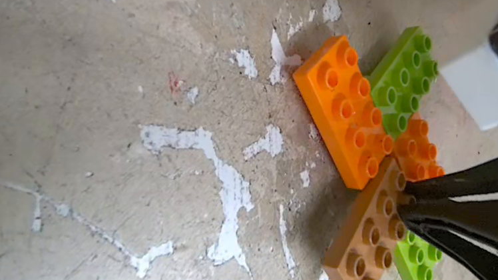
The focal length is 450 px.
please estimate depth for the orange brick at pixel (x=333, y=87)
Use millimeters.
about 198mm
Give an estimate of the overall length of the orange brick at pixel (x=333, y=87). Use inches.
about 2.5in
